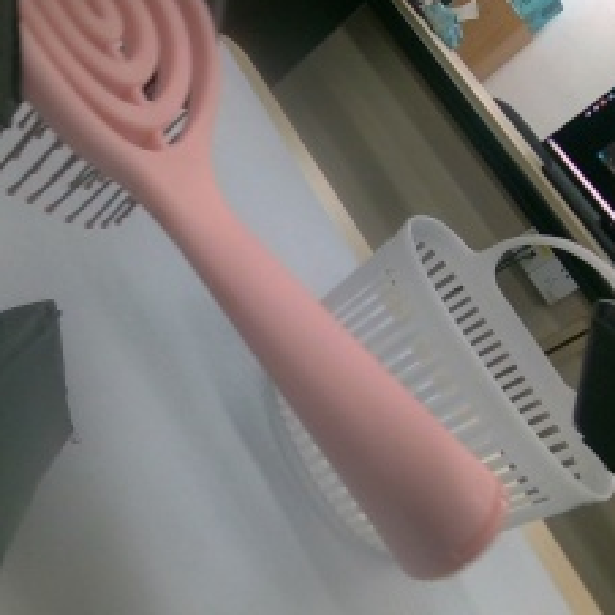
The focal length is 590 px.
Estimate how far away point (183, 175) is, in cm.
12.6
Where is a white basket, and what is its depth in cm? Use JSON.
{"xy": [420, 303], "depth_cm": 22.4}
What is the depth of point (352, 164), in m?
1.609
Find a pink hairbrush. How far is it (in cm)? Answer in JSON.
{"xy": [118, 36], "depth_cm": 12.1}
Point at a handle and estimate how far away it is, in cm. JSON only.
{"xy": [423, 485], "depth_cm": 12.0}
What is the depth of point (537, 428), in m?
0.281
